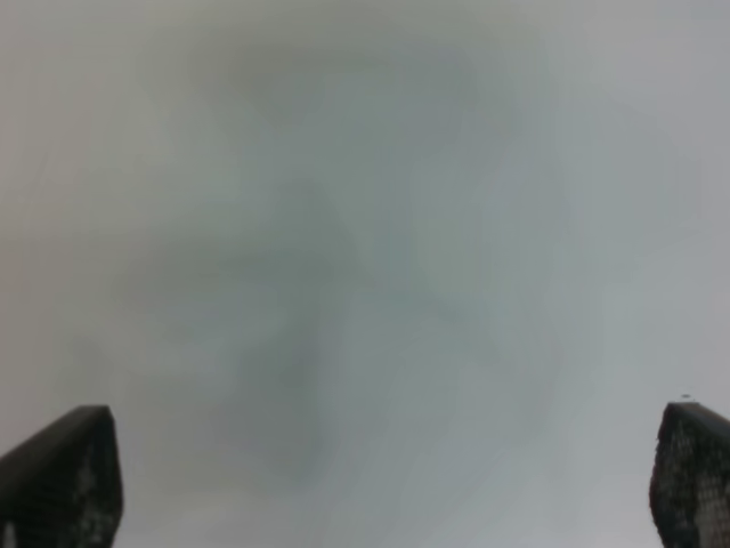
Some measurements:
What's the distance to the point at <285, 379> from the camera position?
1) 27.4in
2) 5.7in
3) 2.6in
4) 12.6in
4)
Could you estimate how far the point at <162, 515> is from the camera?
1) 25.4in
2) 11.8in
3) 17.3in
4) 8.1in
2)
Tell me the distance between the camera and the point at <457, 407>.
1) 4.4in
2) 7.5in
3) 12.6in
4) 2.6in
3)
Tell me the distance between the camera and the point at <641, 529>.
1) 17.4in
2) 12.2in
2)
How far off is the point at <58, 188> from whoever took this picture?
1) 6.9in
2) 13.2in
2)
The point at <162, 515> from the point at <58, 188>, distance?
1) 6.3in
2) 3.3in
1)
